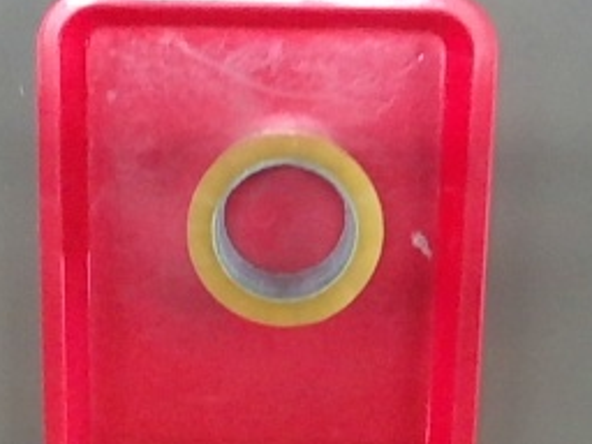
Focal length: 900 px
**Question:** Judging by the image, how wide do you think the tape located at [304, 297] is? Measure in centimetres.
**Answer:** 10.9 cm

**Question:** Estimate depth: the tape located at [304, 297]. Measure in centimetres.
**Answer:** 51.1 cm

